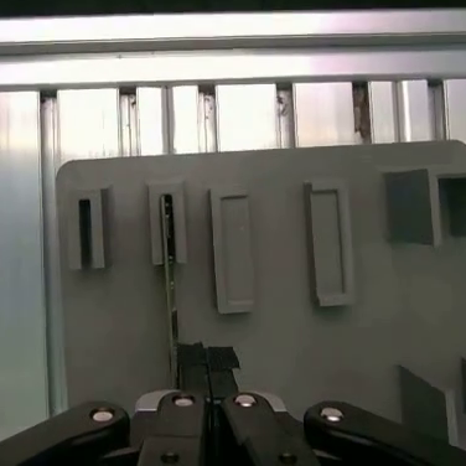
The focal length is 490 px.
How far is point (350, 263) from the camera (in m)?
0.229
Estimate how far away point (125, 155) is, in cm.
25.0
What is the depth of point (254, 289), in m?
0.237
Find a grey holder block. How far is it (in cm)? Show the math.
Pixel: (329, 236)
Edge pixels: (325, 180), (334, 304)
Size in pixels = sqrt((334 - 325)^2 + (304 - 180)^2) = 124 px
Physical size: about 5.8 cm
Depth = focal length * physical size / size in pixels = 490 * 5.8 / 124 = 22.9 cm
